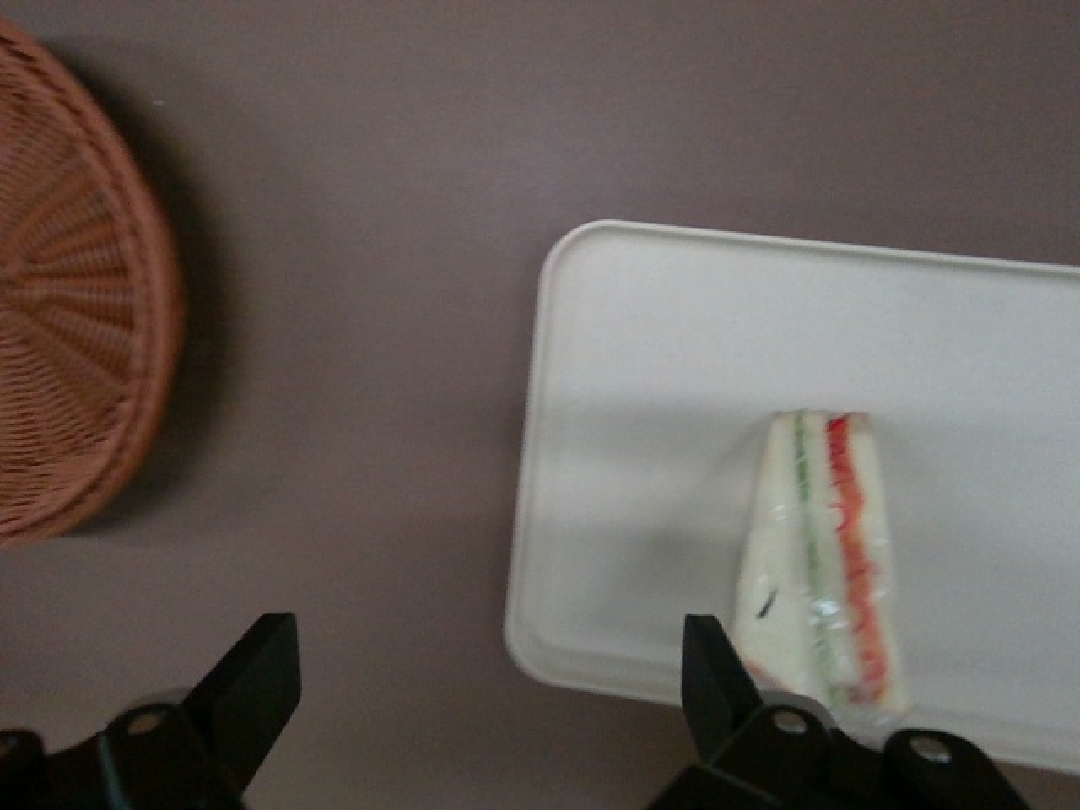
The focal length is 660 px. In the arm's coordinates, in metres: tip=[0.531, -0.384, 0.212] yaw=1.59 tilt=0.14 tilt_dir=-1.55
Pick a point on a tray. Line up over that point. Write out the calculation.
Tray: at (675, 372)
Spot straight below the gripper: (571, 447)
Offset right in the image ≈ 0.056 m
Offset up in the image ≈ 0.042 m
Image right, in the arm's axes = (cos(yaw), sin(yaw)) = (cos(1.59), sin(1.59)) = (-0.019, 1.000)
Image up, in the arm's axes = (-sin(yaw), cos(yaw)) = (-1.000, -0.019)
Move = offset right × image right + offset up × image up = 0.056 × (-0.019, 1.000) + 0.042 × (-1.000, -0.019) = (-0.043, 0.055) m
Target = tip + move = (0.531, -0.384) + (-0.043, 0.055) = (0.488, -0.329) m
Distance to move = √((-0.043)² + 0.055²) = 0.070 m
Lined up to begin with (within 0.02 m)? 0.070 ≥ 0.02, so no
